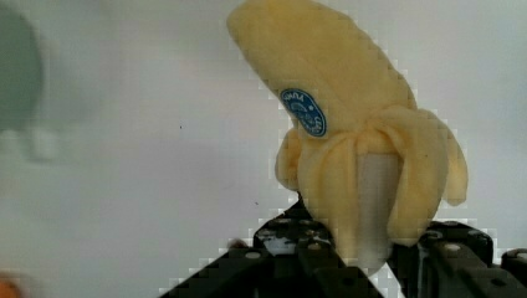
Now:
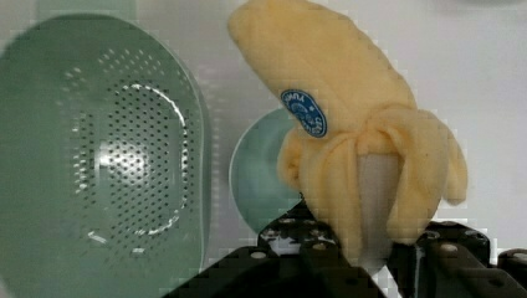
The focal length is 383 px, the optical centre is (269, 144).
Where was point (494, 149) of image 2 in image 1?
out of view
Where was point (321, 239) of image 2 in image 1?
on the gripper
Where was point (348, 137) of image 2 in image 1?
moved
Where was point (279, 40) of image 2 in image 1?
moved
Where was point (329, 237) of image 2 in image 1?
on the gripper
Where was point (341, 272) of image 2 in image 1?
on the gripper
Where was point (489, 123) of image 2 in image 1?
out of view
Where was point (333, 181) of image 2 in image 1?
moved
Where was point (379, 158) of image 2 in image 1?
moved
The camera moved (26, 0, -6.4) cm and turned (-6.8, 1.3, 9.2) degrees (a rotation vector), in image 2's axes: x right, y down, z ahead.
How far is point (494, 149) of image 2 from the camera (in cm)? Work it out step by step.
In image 1: out of view, so can't triangulate
Depth ≈ 38.2 cm
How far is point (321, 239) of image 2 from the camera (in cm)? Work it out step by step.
In image 1: it moves with the camera, so can't triangulate
Depth ≈ 12.0 cm
